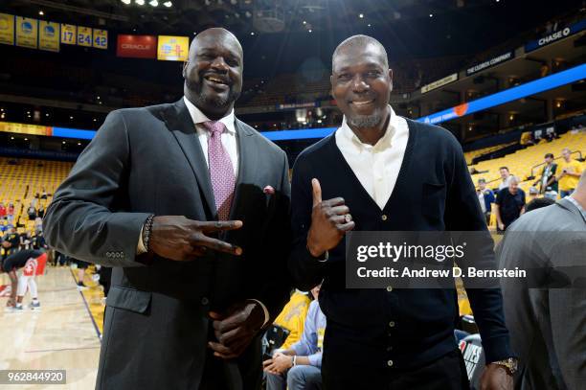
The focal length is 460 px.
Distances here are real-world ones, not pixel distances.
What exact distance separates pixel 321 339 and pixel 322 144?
235 cm

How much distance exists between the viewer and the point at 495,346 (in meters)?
1.37

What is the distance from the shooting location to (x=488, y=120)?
20547mm

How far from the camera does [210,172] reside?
56.7 inches

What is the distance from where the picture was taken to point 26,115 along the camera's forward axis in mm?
22531

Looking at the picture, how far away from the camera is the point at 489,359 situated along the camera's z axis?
1.38m

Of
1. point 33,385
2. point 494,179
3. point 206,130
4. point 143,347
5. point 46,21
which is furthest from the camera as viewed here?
point 46,21

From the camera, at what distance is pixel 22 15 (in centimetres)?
1861

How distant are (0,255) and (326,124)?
14.2 m

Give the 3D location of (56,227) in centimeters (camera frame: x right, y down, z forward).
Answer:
(-64, 9, 123)

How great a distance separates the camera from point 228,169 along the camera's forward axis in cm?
148

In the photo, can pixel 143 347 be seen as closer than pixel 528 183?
Yes

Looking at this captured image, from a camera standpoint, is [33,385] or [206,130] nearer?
[206,130]

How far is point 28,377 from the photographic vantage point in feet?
14.4

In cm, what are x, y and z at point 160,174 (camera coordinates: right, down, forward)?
(-39, -6, 135)

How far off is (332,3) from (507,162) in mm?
9668

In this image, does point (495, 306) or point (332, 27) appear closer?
point (495, 306)

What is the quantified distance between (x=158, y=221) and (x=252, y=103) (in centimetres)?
2401

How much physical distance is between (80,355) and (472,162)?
46.1 ft

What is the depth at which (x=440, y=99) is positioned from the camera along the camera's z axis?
68.0ft

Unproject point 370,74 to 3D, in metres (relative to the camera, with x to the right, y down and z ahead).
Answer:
(0.26, -0.40, 1.52)

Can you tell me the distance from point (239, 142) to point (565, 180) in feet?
22.3

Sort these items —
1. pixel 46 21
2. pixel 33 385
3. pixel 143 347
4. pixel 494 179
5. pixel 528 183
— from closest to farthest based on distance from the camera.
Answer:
1. pixel 143 347
2. pixel 33 385
3. pixel 528 183
4. pixel 494 179
5. pixel 46 21
